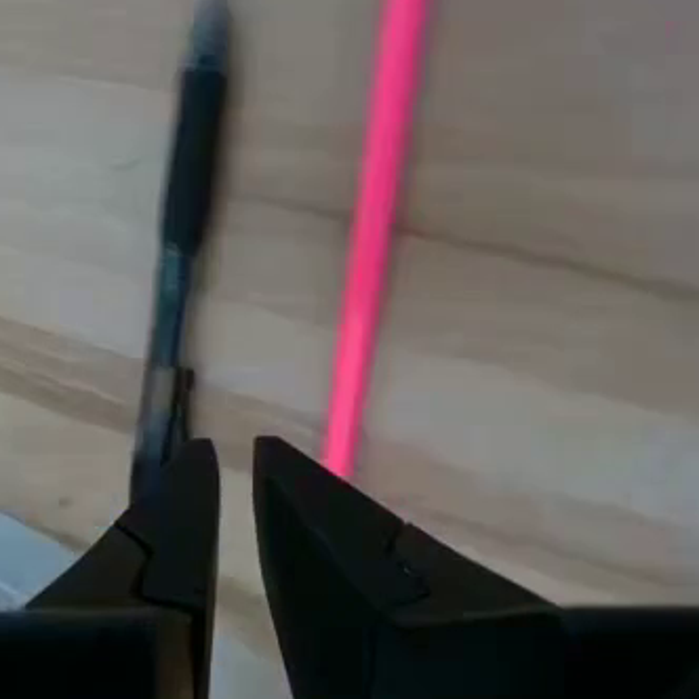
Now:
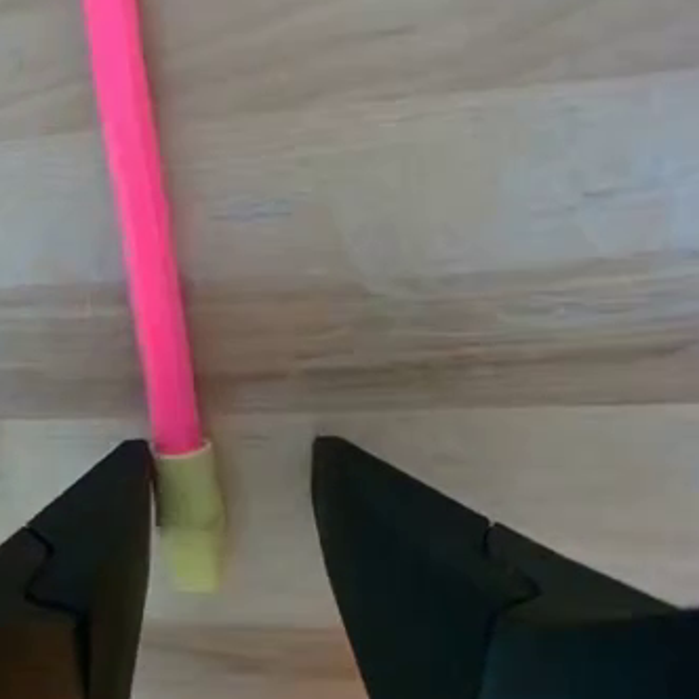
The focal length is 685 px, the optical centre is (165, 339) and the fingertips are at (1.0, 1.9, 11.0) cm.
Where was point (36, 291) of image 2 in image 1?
[264, 404]
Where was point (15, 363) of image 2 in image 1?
[240, 438]
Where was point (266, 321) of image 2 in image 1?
[406, 472]
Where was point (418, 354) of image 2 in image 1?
[496, 520]
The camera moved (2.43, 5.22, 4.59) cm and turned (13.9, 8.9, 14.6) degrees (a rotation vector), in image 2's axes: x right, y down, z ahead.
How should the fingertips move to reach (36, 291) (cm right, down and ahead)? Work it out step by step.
In image 1: (264, 404)
Lens distortion: small
Without the rotation = (264, 404) rotated by (-13.9, -8.9, -14.6) degrees = (195, 561)
Shift in y = 561 - 291 = 270 px
Pixels from centre = 561 - 339 = 222 px
Depth = (focal length · move down - pixels from centre · move ahead) / shift = (685 · 5.22 - 222 · 4.59) / 270 = (3575.7 - 1018.98) / 270 = 2556.72 / 270 = 9.5 cm
Right of the camera = (x - centre x) · depth / focal length = (36 - 165) · 9.5 / 685 = -1.8 cm
Down from the camera = (y - centre y) · depth / focal length = (291 - 339) · 9.5 / 685 = -0.7 cm
From the fingertips = (right, down, depth) - fingertips = (-1.8, -0.7, 9.5) - (1.0, 1.9, 11.0) = (-2.8, -2.6, -1.5) cm
Between the fingers? no
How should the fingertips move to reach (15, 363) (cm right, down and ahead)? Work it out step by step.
In image 1: (240, 438)
Lens distortion: small
Without the rotation = (240, 438) rotated by (-13.9, -8.9, -14.6) degrees = (181, 604)
Shift in y = 604 - 363 = 241 px
Pixels from centre = 604 - 339 = 265 px
Depth = (focal length · move down - pixels from centre · move ahead) / shift = (685 · 5.22 - 265 · 4.59) / 241 = (3575.7 - 1216.35) / 241 = 2359.35 / 241 = 9.8 cm
Right of the camera = (x - centre x) · depth / focal length = (15 - 165) · 9.8 / 685 = -2.1 cm
Down from the camera = (y - centre y) · depth / focal length = (363 - 339) · 9.8 / 685 = 0.3 cm
From the fingertips = (right, down, depth) - fingertips = (-2.1, 0.3, 9.8) - (1.0, 1.9, 11.0) = (-3.1, -1.6, -1.2) cm
Between the fingers? no
